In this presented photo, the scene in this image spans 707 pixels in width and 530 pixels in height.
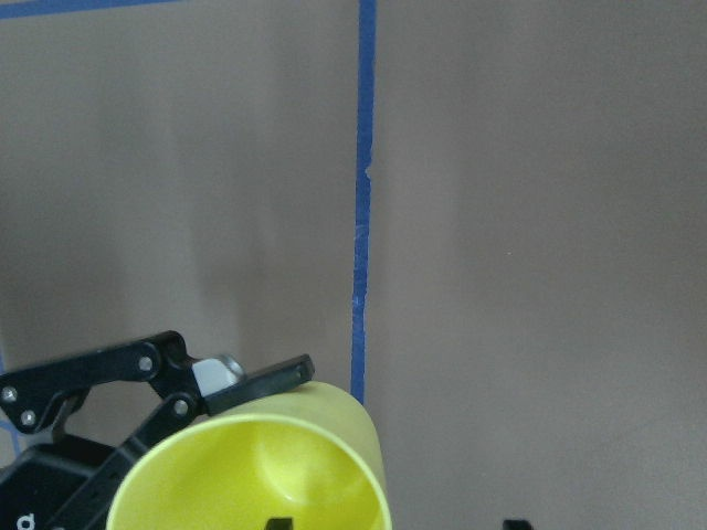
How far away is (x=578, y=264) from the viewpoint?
0.868 ft

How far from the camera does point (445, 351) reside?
30.8cm

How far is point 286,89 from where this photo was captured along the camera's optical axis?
0.308 m

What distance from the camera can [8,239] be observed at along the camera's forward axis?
0.458 m

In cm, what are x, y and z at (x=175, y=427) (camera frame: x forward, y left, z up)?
(18.2, 6.4, -5.9)

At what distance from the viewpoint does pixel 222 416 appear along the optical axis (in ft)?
0.490

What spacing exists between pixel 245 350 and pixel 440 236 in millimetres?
172

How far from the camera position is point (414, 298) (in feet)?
1.008

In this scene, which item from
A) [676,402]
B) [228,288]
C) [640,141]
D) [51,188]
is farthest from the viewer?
[51,188]

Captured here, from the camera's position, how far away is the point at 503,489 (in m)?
0.315

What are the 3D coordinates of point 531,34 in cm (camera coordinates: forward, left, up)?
(24.7, -8.6, 11.1)

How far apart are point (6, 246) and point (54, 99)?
158 millimetres

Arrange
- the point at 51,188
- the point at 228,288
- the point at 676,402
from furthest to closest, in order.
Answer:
the point at 51,188 > the point at 228,288 > the point at 676,402

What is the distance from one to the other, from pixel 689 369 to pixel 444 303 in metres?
0.127

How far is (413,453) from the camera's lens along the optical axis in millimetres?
336

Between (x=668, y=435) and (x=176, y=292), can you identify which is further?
(x=176, y=292)

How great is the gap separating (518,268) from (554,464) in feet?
0.392

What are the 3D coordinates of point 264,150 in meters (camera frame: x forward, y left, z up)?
(0.325, 0.057, 0.072)

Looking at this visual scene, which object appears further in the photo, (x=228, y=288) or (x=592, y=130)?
(x=228, y=288)

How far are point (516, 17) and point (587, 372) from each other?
18.8 centimetres

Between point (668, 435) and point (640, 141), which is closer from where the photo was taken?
point (640, 141)

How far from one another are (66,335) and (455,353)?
35.4cm

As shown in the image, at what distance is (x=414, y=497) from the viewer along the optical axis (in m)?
0.345
